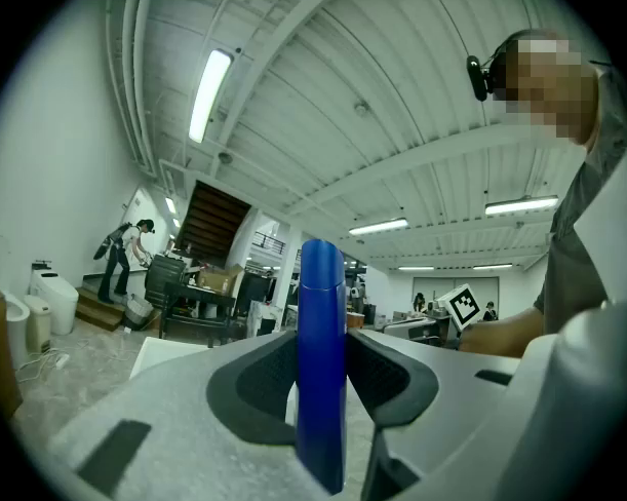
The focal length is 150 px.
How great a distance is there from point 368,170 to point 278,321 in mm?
2748

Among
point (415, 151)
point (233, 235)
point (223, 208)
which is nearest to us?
point (415, 151)

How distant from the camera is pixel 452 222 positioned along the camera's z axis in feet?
7.843

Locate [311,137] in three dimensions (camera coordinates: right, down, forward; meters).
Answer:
(-0.027, -1.345, 1.611)

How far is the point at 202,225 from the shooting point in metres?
3.283

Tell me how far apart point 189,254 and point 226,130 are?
8.690 feet

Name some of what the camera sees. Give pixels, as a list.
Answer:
- bottle [320,340]

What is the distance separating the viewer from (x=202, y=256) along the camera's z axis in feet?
12.266

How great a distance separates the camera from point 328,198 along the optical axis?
2.402 meters

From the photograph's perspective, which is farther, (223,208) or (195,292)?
(223,208)

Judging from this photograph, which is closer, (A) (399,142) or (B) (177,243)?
(A) (399,142)

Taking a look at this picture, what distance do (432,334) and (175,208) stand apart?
5883mm

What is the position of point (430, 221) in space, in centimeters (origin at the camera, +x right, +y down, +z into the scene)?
(228.4, -58.4, 259.7)

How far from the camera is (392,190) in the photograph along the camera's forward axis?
7.061 ft

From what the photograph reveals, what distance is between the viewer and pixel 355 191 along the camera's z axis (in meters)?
2.413

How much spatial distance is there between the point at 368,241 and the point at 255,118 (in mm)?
3585

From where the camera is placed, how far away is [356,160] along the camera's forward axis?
182.2 cm

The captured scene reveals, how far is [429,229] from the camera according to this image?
2777mm
